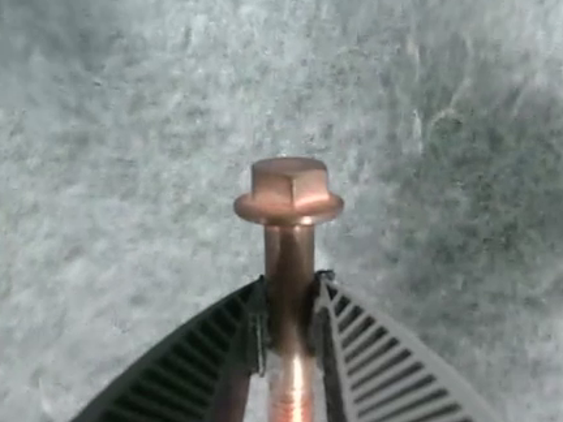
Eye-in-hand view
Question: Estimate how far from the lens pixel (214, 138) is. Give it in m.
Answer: 0.214 m.

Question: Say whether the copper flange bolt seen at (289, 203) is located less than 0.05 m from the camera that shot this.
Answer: No.

